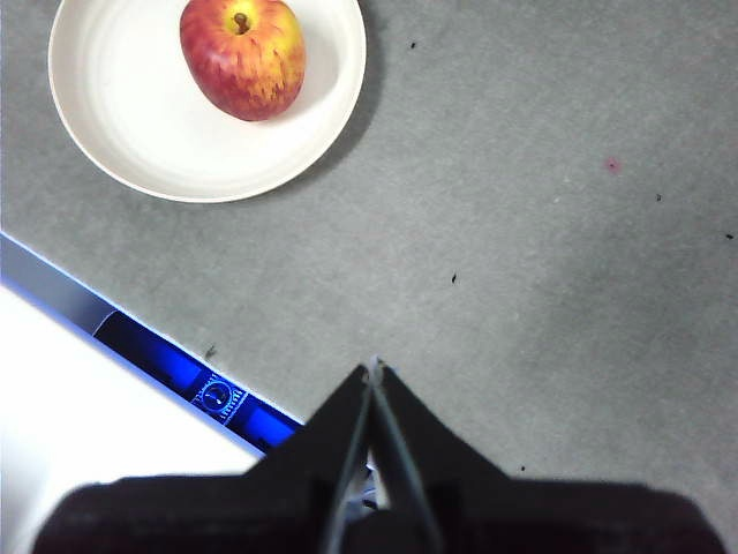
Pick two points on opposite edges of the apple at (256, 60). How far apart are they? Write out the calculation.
Actual size: about 6.9 cm
Endpoints: (186, 60), (306, 60)
Size in pixels = 306 - 186 = 120 px
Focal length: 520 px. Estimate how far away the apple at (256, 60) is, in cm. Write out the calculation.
Depth = focal length * actual size / size in pixels = 520 * 6.9 / 120 = 29.9 cm
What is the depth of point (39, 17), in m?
0.36
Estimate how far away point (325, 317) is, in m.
0.34
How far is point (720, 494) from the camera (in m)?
0.33
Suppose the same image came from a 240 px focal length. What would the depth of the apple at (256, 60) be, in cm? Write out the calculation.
Depth = focal length * actual size / size in pixels = 240 * 6.9 / 120 = 13.8 cm
